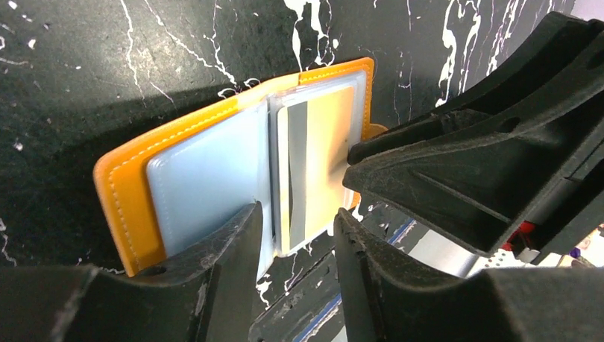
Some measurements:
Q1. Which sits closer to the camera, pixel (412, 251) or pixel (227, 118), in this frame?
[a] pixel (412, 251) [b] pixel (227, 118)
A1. b

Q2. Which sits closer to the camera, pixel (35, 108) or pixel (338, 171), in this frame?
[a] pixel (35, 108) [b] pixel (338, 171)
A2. a

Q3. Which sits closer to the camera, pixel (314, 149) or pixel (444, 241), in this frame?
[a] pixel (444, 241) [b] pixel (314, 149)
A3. b

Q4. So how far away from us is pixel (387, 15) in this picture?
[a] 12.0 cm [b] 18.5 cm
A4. b

